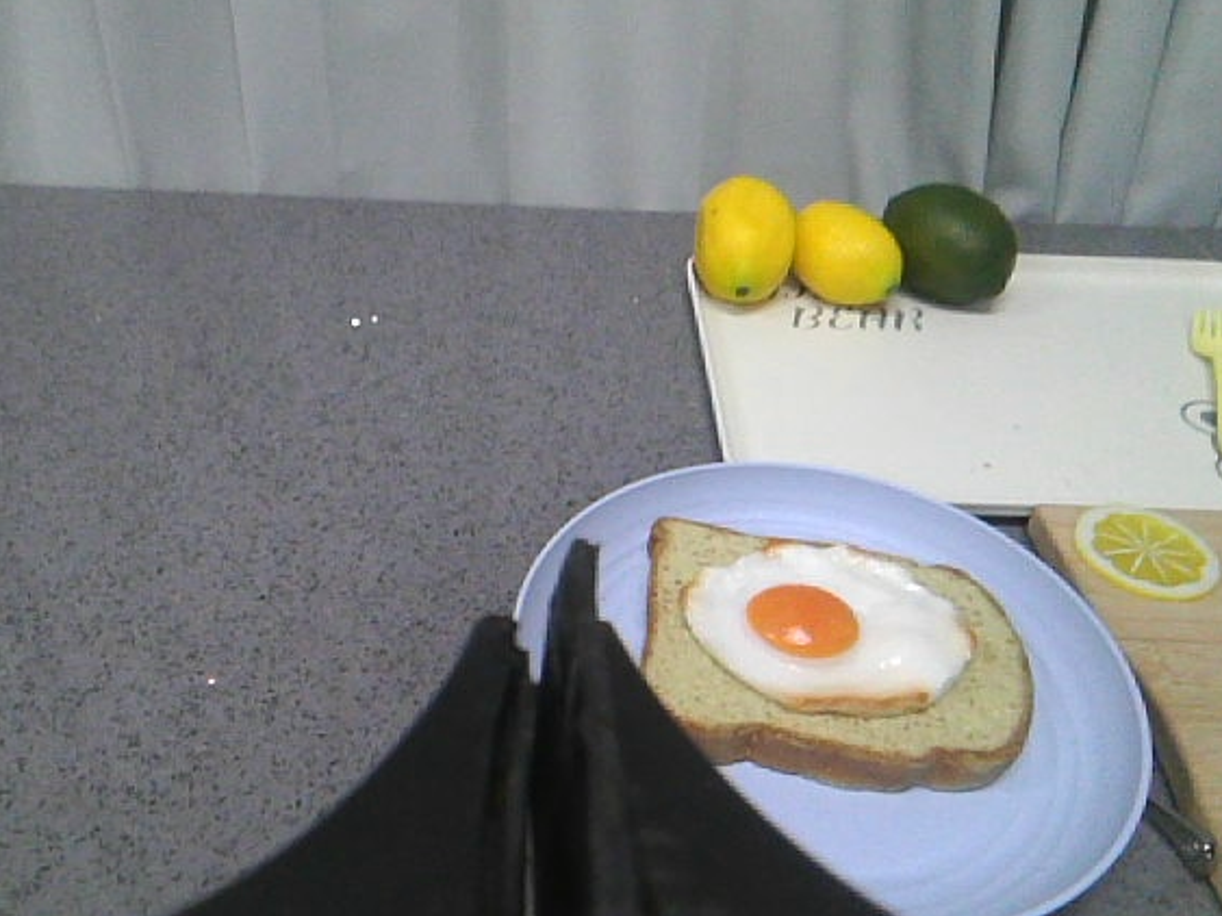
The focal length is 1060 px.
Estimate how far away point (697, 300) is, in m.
0.650
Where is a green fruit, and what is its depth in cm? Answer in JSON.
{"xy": [956, 239], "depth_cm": 63.5}
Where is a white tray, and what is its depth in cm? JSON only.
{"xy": [1066, 393], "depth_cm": 59.0}
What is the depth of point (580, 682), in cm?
10.3
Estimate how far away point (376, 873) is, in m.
0.068
